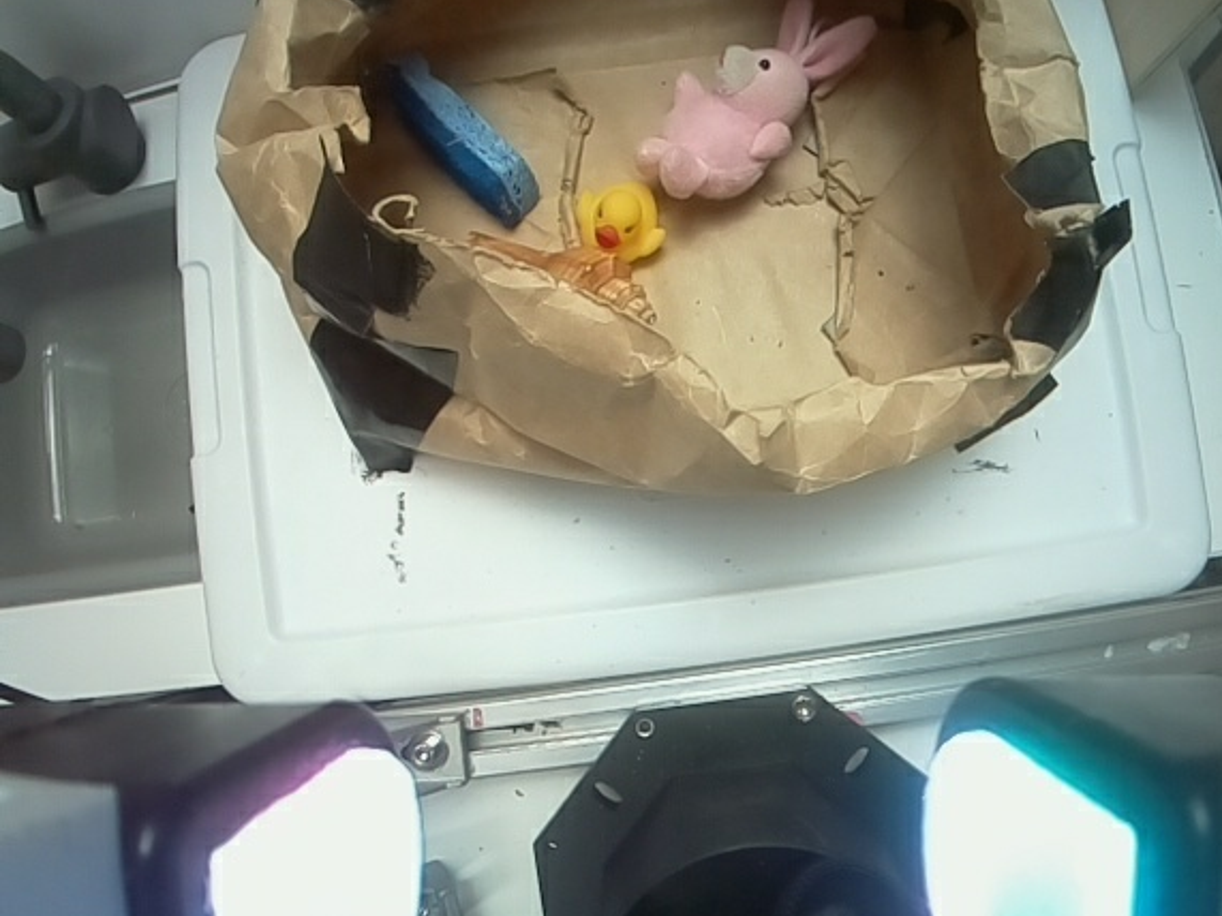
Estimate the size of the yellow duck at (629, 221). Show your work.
Actual size: about 3.0 cm
Endpoints: (583, 234), (657, 214)
Apparent size = sqrt((657 - 583)^2 + (234 - 214)^2) = 77 px
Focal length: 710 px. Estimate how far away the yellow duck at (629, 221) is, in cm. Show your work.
Depth = focal length * actual size / apparent size = 710 * 3.0 / 77 = 27.7 cm
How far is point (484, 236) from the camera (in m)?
0.282
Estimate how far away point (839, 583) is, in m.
0.272
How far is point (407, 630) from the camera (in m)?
0.275
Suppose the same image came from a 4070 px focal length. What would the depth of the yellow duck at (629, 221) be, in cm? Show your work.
Depth = focal length * actual size / apparent size = 4070 * 3.0 / 77 = 158.6 cm
